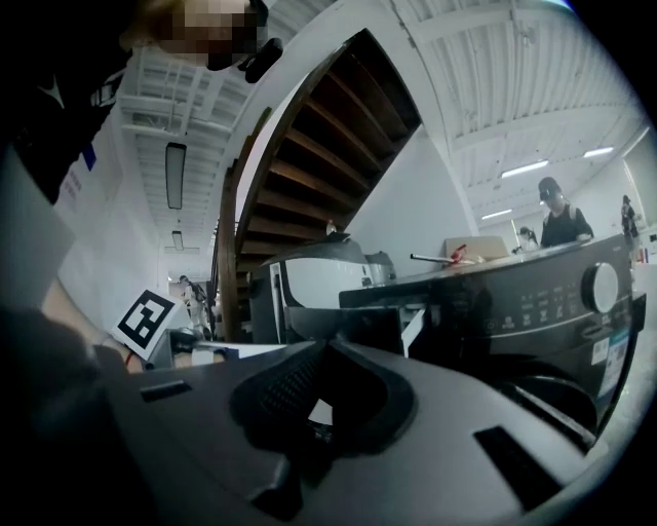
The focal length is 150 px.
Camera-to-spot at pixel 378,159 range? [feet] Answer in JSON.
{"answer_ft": 5.3}

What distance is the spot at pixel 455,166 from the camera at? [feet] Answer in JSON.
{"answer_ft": 6.7}

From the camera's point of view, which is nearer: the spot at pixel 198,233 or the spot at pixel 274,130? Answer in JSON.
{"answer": "spot at pixel 274,130"}

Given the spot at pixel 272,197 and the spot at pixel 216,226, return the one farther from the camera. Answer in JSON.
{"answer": "spot at pixel 216,226"}

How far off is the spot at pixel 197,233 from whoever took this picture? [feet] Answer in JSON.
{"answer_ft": 10.1}

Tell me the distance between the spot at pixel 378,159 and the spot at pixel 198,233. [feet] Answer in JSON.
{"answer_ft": 13.5}

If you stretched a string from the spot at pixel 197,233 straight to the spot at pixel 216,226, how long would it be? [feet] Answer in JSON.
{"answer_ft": 3.2}

